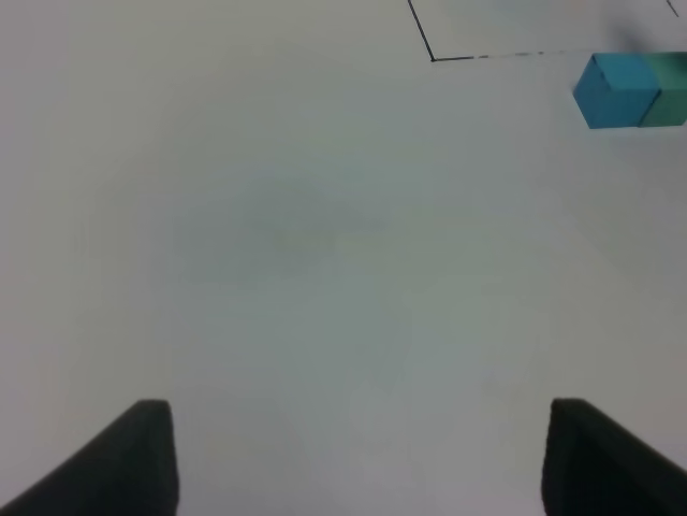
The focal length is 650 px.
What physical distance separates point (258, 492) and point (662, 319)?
251 mm

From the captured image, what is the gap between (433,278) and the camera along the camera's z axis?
1.277 ft

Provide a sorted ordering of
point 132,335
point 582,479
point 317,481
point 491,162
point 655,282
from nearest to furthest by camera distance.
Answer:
point 582,479 < point 317,481 < point 132,335 < point 655,282 < point 491,162

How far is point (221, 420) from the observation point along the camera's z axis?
1.057 feet

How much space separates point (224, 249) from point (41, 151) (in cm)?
14.5

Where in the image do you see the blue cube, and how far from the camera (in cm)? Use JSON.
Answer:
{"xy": [615, 91], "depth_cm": 43.9}

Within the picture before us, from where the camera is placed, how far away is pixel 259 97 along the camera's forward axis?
475 millimetres

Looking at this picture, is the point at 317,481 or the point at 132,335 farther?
the point at 132,335

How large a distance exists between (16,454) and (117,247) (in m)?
0.127

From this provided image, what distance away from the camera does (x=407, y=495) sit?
1.018ft

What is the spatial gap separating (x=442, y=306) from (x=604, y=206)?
0.470ft

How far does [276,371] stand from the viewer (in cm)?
34.4

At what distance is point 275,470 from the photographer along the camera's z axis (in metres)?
0.313

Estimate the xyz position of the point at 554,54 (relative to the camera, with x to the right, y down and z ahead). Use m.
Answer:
(0.167, -0.169, 0.534)

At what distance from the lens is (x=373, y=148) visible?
453 millimetres

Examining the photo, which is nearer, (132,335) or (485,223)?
(132,335)

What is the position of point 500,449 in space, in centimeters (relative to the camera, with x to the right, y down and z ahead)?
(7.5, 9.3, 32.6)

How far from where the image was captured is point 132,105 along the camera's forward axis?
458 millimetres
